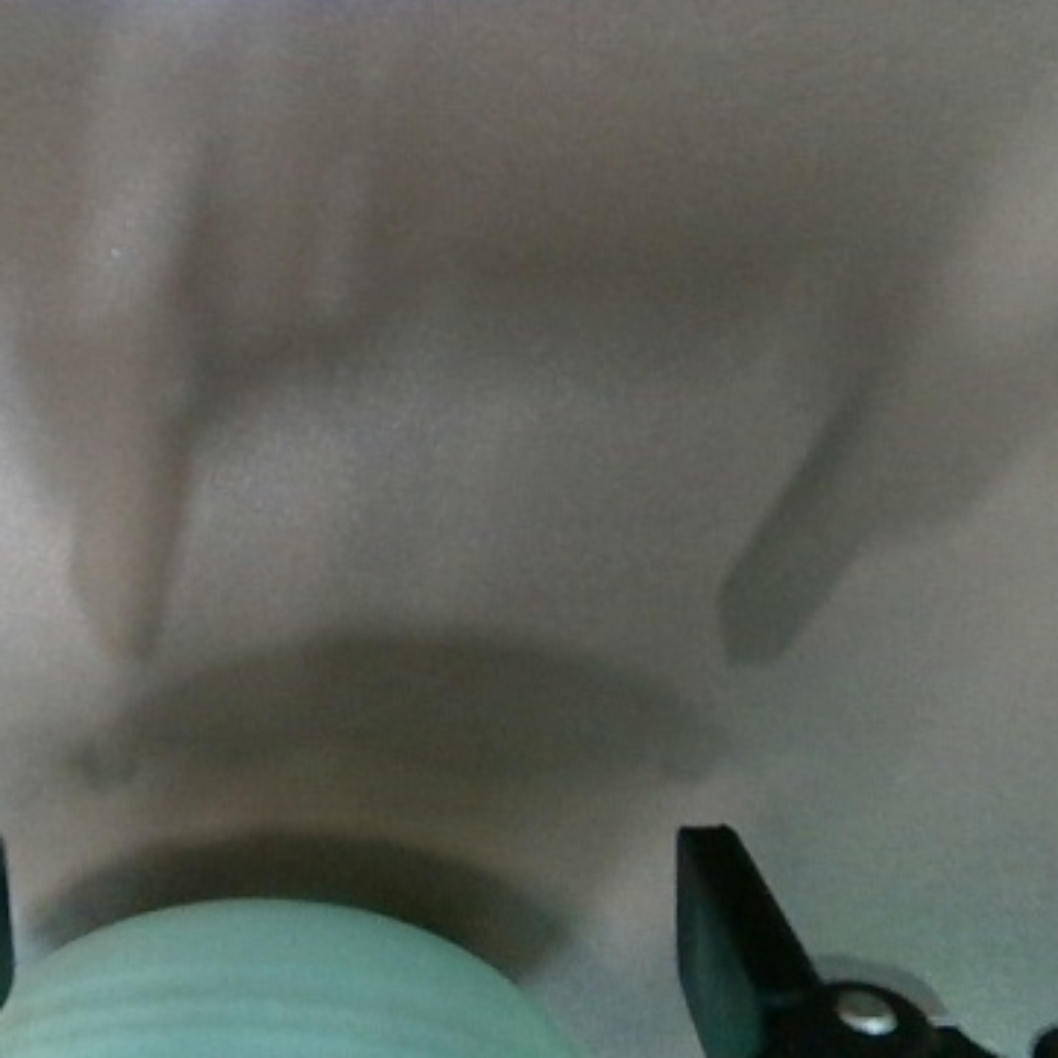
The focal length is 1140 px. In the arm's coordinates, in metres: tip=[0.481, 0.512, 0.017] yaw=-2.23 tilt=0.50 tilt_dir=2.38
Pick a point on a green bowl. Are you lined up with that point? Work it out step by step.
Green bowl: at (300, 1024)
Where the gripper would land: (359, 739)
Gap right in the image ≈ -0.005 m
Gap up in the image ≈ -0.011 m
Image right, in the arm's axes = (cos(yaw), sin(yaw)) = (cos(-2.23), sin(-2.23)) = (-0.612, -0.790)
Image up, in the arm's axes = (-sin(yaw), cos(yaw)) = (0.790, -0.612)
Move = gap right × image right + gap up × image up = -0.005 × (-0.612, -0.790) + (-0.011) × (0.790, -0.612) = (-0.006, 0.011) m
New position = tip + move = (0.481, 0.512) + (-0.006, 0.011) = (0.475, 0.523) m
Length of the move = √((-0.006)² + 0.011²) = 0.013 m
Lined up (within 0.02 m)? 0.013 < 0.02, so yes
